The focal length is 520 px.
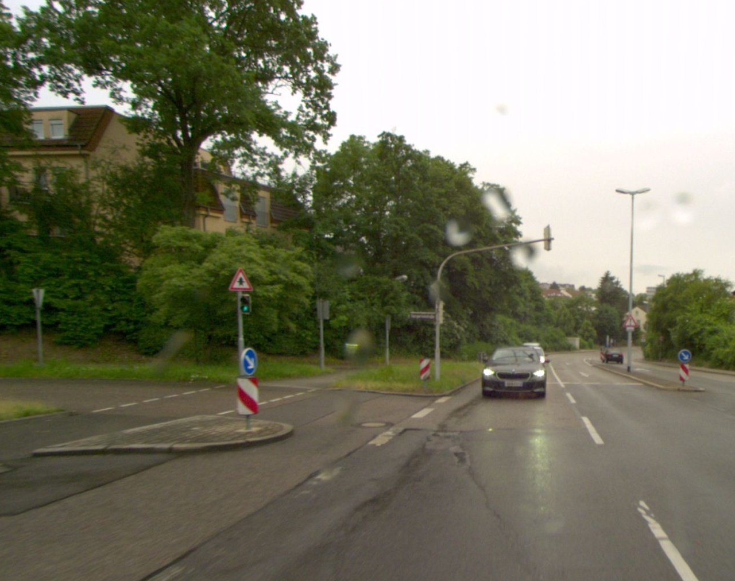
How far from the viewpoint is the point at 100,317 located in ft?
94.4

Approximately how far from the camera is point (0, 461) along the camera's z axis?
868cm

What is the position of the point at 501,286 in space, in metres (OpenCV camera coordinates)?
(12.73, -0.55, 47.97)

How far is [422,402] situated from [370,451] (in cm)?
639

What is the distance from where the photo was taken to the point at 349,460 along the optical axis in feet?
25.4

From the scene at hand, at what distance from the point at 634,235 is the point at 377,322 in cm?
1690

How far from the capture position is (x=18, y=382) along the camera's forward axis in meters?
19.2

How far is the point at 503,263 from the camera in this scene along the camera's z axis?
46.9m

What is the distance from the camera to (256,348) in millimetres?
31852

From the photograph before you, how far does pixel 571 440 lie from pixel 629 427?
1.84 meters

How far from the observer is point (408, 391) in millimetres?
15766

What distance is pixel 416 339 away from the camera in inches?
1575

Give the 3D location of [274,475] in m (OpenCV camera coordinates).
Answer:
(-1.12, 2.40, 7.14)

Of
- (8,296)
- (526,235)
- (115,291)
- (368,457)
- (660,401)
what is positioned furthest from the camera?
(526,235)

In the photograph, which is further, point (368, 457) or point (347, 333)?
point (347, 333)

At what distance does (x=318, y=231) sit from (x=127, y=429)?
2686 cm

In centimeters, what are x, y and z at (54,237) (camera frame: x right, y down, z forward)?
(-1681, -266, 3645)

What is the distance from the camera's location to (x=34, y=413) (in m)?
12.3

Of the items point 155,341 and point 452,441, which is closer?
point 452,441

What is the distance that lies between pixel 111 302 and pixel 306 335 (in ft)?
30.5

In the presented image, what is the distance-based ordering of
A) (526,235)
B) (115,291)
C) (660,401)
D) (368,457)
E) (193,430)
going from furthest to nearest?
(526,235) > (115,291) > (660,401) > (193,430) > (368,457)

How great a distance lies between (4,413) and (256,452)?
6.48m
